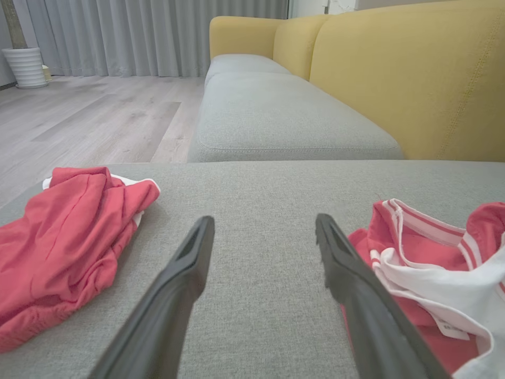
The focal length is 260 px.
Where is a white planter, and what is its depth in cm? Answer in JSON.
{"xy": [23, 58], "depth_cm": 240.3}
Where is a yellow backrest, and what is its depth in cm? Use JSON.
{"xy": [453, 70], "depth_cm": 57.2}
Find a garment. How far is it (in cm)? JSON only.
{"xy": [11, 280], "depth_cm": 18.9}
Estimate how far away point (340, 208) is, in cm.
31.8
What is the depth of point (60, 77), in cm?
314.6
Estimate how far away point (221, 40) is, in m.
2.52
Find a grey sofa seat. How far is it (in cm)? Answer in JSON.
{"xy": [266, 328], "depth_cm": 19.4}
